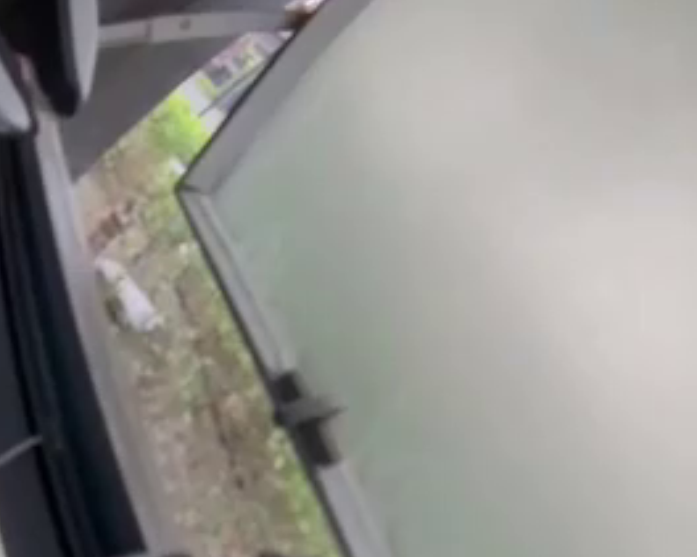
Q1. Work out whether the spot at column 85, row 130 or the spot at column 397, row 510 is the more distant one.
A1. spot at column 85, row 130

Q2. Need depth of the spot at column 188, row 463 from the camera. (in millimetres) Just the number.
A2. 1433

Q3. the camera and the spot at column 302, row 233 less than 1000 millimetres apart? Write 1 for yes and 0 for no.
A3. 1

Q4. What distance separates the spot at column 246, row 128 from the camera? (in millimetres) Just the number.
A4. 554

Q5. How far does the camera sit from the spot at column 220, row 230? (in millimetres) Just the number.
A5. 564

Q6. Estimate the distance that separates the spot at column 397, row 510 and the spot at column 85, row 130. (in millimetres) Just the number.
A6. 631

